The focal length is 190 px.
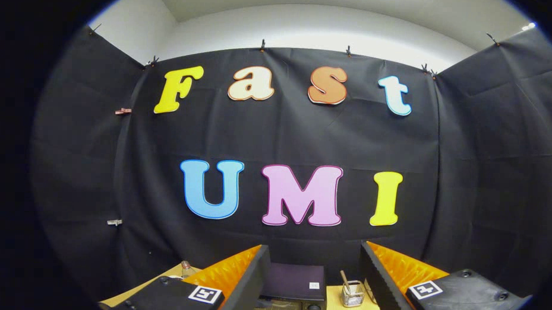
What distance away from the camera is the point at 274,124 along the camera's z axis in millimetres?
813

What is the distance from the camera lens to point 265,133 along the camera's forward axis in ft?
2.67

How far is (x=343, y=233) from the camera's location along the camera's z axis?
2.395ft

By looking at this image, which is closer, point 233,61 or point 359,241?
point 359,241

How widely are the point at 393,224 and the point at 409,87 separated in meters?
0.84

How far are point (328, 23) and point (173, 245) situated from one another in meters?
1.73

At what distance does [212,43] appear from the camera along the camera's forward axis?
93.5 centimetres

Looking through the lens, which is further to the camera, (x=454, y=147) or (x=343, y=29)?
(x=343, y=29)

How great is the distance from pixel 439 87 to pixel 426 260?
1.15 meters

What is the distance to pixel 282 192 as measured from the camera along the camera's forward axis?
77.7cm

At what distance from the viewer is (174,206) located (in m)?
0.82

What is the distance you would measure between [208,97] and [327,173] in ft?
2.26

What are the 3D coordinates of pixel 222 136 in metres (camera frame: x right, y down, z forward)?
(-0.246, -0.097, 0.834)

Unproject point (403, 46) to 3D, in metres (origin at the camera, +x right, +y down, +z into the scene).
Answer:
(0.776, -0.853, 0.841)

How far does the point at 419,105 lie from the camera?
2.510 feet

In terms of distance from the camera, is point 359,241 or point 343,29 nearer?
point 359,241

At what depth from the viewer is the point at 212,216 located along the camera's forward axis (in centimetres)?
80.3

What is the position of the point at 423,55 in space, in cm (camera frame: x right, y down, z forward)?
(93.2, -81.3, 82.1)

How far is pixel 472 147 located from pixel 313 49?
1.00m

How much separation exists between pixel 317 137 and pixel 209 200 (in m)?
0.57

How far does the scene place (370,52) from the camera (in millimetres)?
846
